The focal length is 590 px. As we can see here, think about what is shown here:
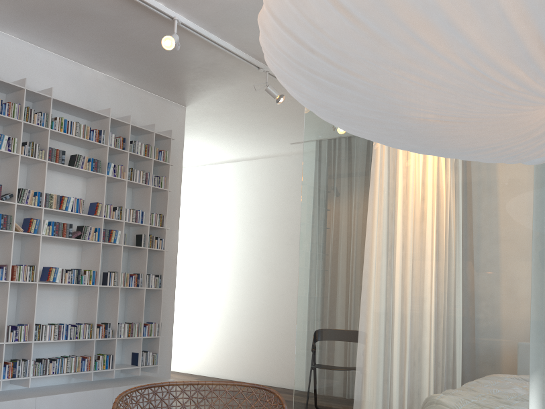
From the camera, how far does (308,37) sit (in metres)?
1.13

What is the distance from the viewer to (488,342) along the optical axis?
244 cm

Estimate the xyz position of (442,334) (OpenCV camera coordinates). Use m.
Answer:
(0.74, 0.56, 2.55)

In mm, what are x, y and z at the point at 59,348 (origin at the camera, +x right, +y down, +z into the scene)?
(-1593, 1072, 4353)

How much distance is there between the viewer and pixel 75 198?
4314mm

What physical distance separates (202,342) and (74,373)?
347 cm

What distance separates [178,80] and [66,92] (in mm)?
901

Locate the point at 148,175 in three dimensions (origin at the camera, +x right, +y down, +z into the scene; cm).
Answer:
(-103, -24, 493)

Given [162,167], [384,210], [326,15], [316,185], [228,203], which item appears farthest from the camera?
[228,203]

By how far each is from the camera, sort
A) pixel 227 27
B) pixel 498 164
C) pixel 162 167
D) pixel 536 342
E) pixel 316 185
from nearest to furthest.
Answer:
pixel 536 342 < pixel 498 164 < pixel 316 185 < pixel 227 27 < pixel 162 167

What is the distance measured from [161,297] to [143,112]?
161cm

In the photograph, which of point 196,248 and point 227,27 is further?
point 196,248

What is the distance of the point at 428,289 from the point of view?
8.58ft

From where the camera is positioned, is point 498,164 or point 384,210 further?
point 384,210

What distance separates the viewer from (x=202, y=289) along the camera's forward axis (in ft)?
25.3

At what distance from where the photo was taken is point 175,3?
366cm

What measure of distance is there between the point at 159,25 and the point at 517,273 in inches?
108

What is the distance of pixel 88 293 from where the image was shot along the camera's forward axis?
4.46 meters

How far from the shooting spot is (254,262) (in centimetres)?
728

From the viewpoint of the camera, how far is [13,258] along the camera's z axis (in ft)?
13.5

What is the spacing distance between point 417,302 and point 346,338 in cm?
39

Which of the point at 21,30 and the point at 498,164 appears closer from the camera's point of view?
the point at 498,164

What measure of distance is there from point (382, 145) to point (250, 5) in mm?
1381
